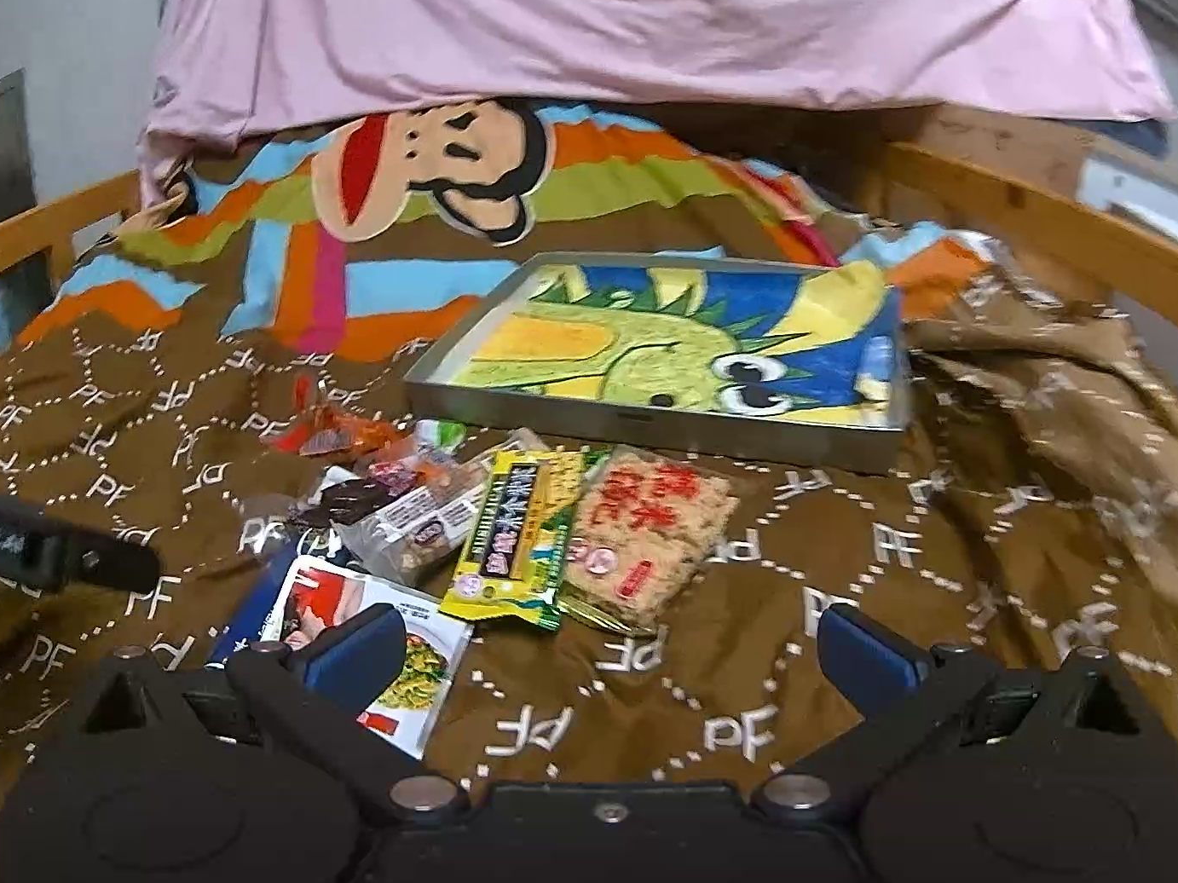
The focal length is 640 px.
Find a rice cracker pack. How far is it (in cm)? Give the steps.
Pixel: (648, 542)
Opposite edges: (577, 505), (703, 562)
Span in pixels = √((703 - 577)² + (562 - 505)²) = 138 px
Actual span ≈ 7.3 cm
Distance = focal length · actual span / span in pixels = 640 · 7.3 / 138 = 33.9 cm
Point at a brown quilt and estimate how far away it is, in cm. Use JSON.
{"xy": [861, 551], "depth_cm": 30.7}
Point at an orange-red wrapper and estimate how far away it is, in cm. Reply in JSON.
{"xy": [332, 431], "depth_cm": 40.8}
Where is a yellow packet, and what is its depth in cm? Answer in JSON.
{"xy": [520, 551], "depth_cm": 30.0}
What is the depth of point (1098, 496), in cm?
24.7
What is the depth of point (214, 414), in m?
0.400
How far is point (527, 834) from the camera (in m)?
0.047
